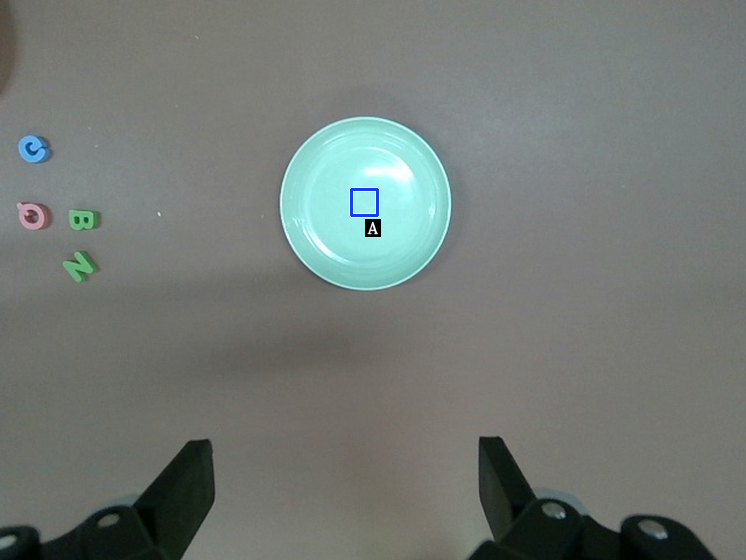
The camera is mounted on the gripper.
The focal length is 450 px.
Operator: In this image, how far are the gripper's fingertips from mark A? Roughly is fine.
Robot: Estimated at 41 cm.
